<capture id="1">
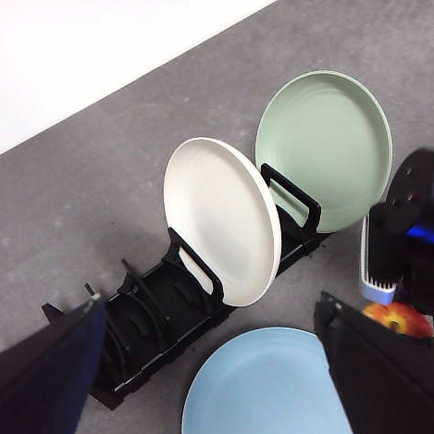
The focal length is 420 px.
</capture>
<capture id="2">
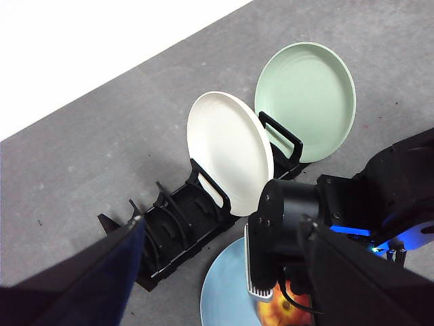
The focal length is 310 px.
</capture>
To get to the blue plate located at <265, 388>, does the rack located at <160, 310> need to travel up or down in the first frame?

down

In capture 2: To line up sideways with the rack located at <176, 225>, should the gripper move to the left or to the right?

left

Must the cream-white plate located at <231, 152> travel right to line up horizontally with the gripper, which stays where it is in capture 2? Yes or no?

No.

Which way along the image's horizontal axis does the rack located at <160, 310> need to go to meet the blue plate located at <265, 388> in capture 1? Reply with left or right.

right

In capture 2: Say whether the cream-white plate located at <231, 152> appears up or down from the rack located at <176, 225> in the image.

up

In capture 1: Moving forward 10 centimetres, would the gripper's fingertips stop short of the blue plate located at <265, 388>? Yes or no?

Yes.

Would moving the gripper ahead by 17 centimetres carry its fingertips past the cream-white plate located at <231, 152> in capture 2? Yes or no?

No.

